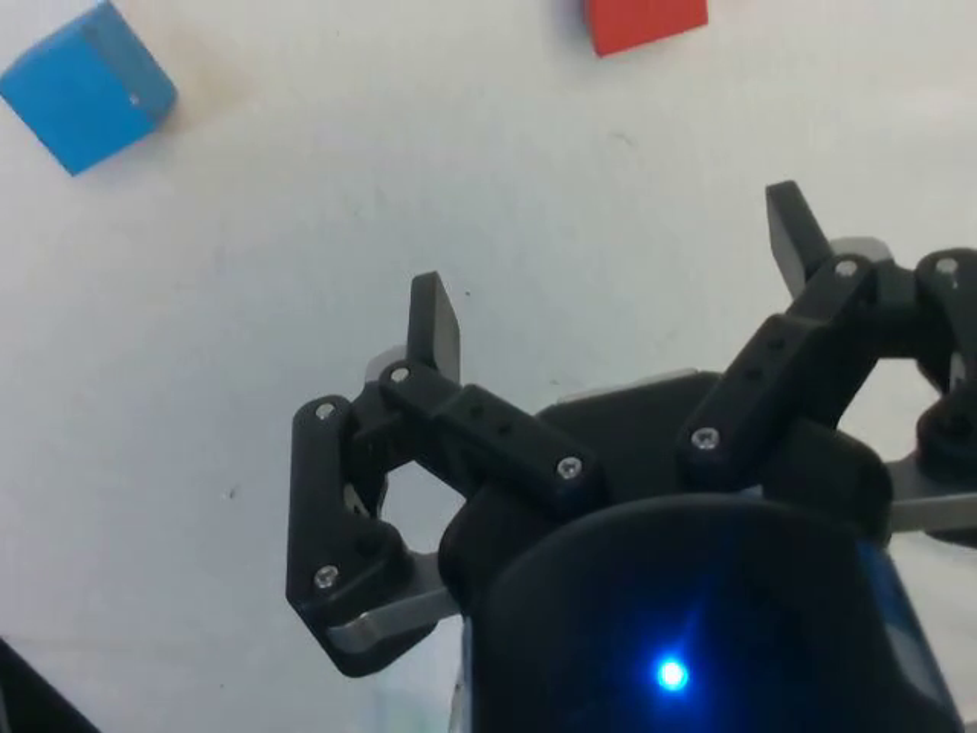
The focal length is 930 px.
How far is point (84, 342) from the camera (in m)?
0.54
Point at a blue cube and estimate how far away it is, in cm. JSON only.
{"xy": [89, 84], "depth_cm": 40.5}
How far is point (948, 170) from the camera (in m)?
0.51
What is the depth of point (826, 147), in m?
0.49
